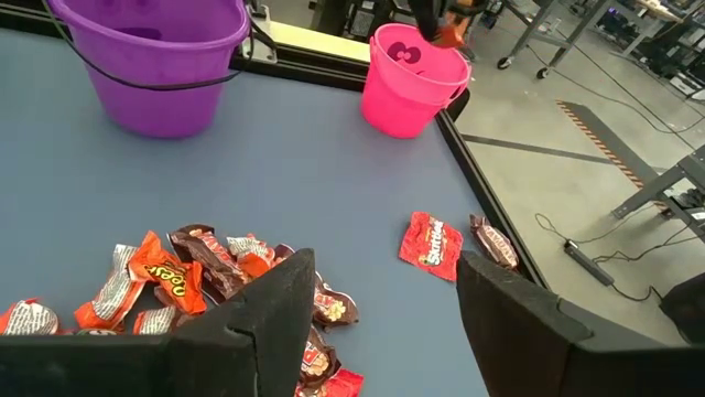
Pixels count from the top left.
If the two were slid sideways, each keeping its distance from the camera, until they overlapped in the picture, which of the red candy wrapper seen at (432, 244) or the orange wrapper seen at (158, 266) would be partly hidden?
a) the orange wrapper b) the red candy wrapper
b
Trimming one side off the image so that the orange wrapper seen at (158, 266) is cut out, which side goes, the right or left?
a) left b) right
a
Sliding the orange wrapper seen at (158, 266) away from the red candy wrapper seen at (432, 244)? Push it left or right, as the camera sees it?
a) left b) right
a
